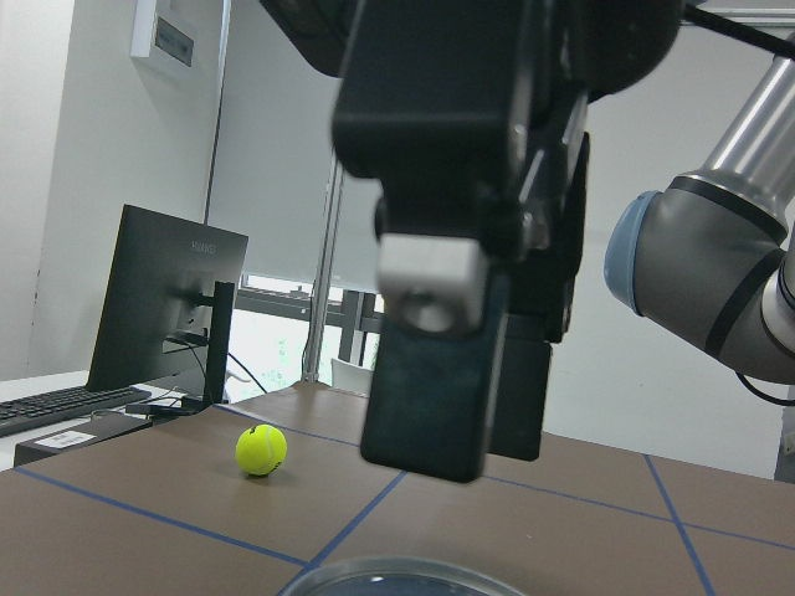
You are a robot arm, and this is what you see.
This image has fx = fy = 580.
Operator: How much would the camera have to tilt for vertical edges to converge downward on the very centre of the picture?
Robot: 87°
